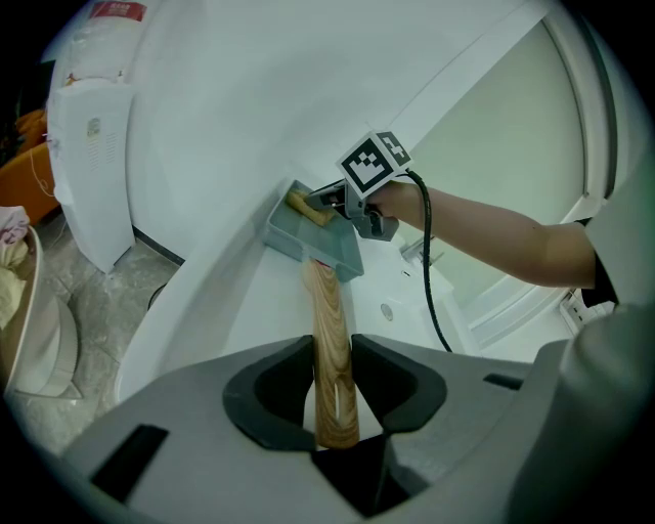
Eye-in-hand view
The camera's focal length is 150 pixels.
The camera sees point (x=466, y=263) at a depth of 813 mm.
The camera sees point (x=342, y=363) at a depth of 92 mm.
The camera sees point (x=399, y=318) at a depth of 546 mm.
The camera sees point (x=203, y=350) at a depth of 91 mm.
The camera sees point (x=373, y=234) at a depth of 262 mm.
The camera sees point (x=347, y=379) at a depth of 87 mm.
